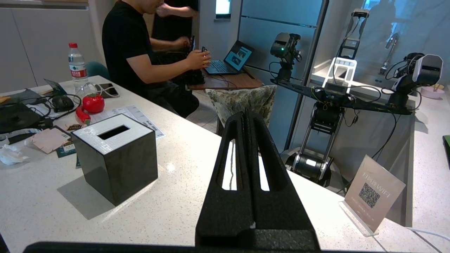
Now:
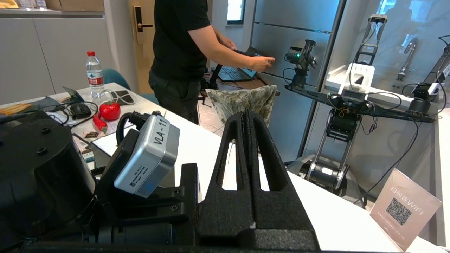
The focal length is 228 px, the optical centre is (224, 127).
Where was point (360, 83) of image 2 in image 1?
[343, 76]
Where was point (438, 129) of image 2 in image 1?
[414, 121]
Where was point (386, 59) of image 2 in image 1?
[370, 54]
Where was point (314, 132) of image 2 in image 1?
[300, 125]
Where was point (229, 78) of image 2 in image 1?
[215, 72]
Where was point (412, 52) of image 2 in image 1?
[393, 47]
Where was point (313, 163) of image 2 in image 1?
[298, 155]
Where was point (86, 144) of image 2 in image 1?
[68, 136]
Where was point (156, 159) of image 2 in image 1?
moved
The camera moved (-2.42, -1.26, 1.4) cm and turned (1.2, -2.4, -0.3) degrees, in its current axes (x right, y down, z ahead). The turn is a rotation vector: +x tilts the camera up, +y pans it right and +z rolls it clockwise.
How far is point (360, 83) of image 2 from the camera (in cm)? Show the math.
In image 1: (343, 76)
Lens distortion: small
Corrected for the turn = (343, 76) rotated by (-1.2, 2.4, 0.3) degrees = (355, 81)
Parallax in x = 355 − 360 = -5 px, too small to triangulate
Estimated depth ≈ 135.7 cm
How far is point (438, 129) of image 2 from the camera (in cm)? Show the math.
In image 1: (414, 121)
Lens distortion: small
Corrected for the turn = (414, 121) rotated by (-1.2, 2.4, 0.3) degrees = (431, 127)
Parallax in x = 431 − 438 = -7 px, too small to triangulate
Estimated depth ≈ 105.9 cm
